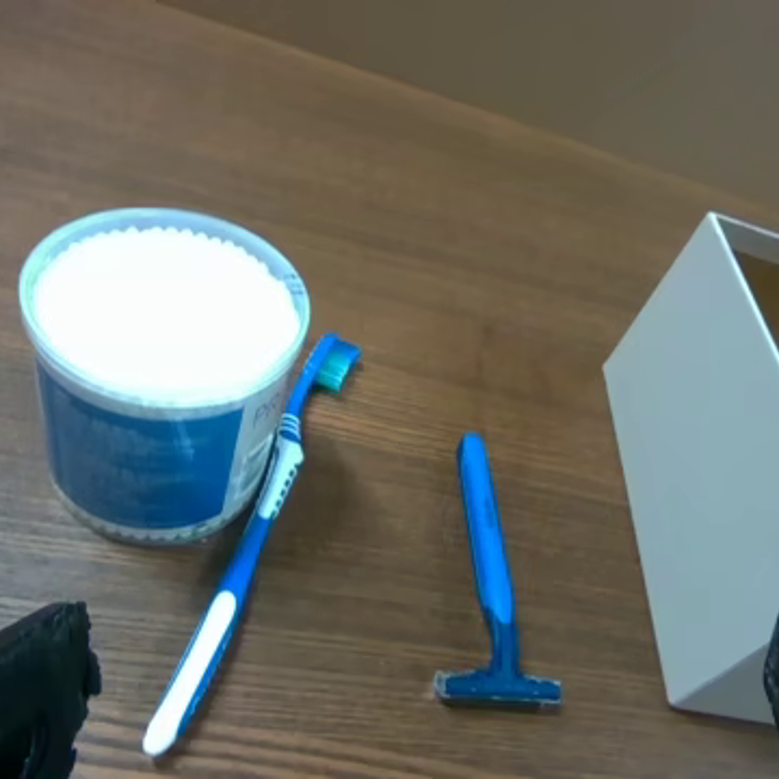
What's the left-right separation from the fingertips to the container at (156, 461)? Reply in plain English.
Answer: The lateral shift required before the jaws line up with the container at (156, 461) is 8cm left.
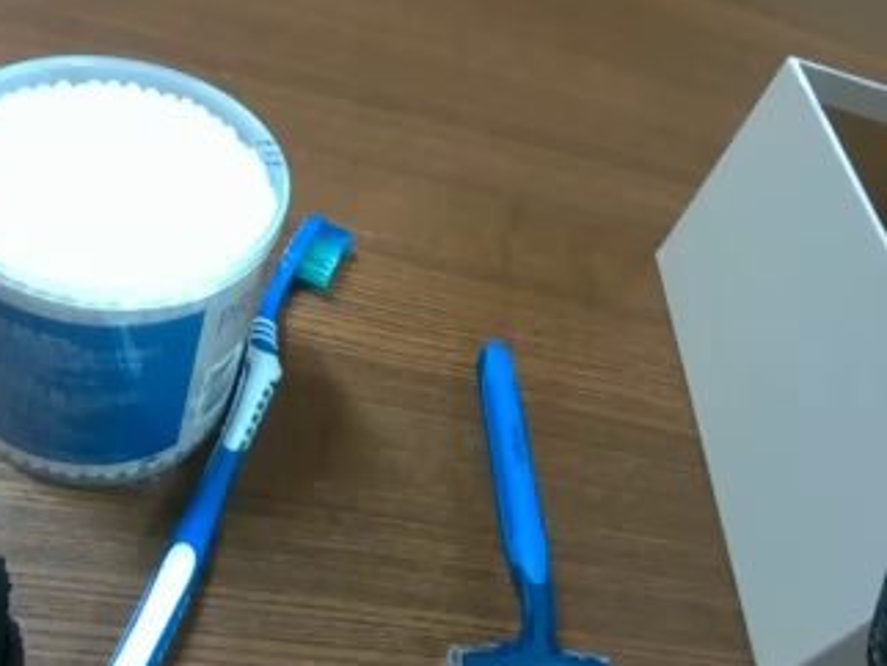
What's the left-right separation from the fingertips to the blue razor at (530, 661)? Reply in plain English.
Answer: The lateral shift required before the jaws line up with the blue razor at (530, 661) is 2cm right.
